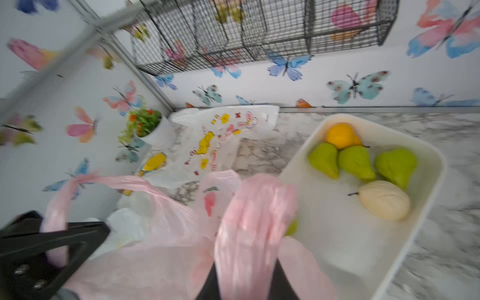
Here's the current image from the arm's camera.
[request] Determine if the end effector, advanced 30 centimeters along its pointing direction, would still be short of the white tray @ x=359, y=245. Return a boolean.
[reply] False
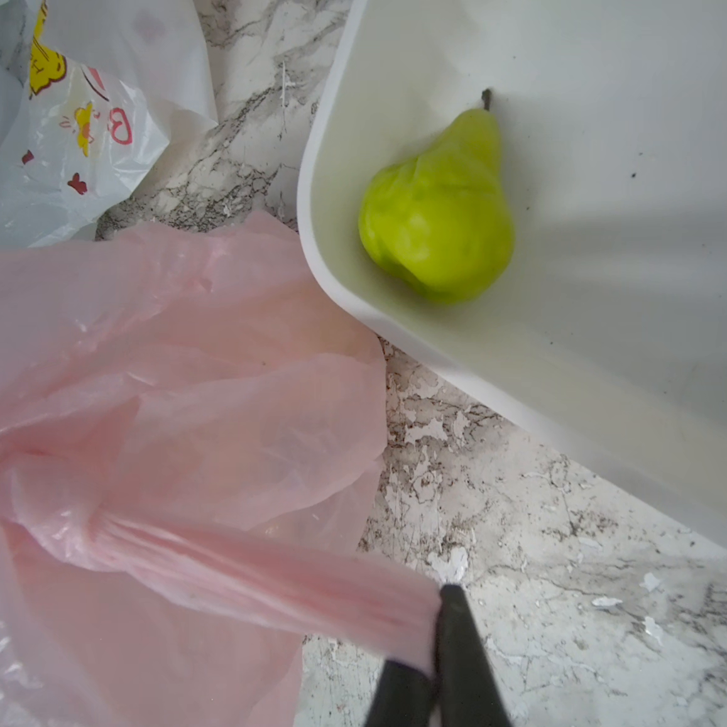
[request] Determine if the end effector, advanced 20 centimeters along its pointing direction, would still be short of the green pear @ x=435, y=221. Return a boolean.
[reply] False
